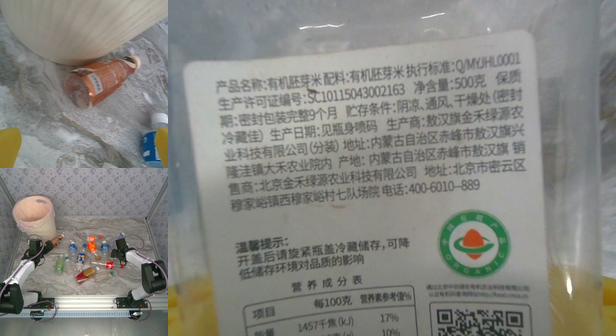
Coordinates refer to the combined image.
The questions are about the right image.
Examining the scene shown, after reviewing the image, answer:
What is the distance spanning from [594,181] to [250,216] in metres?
0.16

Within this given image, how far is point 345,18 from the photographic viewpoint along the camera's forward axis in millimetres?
129

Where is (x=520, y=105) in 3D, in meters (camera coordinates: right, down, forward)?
(0.058, -0.029, 0.125)

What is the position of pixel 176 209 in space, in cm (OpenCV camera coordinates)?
(-10.4, 2.0, 13.1)

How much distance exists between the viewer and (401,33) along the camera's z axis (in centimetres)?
12.8

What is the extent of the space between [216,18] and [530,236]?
18.1 cm

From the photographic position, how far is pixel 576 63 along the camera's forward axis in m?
0.12

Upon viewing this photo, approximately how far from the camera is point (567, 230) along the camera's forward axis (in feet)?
0.40

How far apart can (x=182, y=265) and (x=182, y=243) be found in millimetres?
11

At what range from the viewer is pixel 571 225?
12.3 cm

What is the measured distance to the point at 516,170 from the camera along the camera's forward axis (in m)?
0.12

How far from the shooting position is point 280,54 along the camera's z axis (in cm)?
13.0

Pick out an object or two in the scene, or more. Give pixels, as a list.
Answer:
- white-labelled bottle (357,175)

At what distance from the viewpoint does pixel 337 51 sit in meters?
0.13

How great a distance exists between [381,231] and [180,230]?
9.7 cm
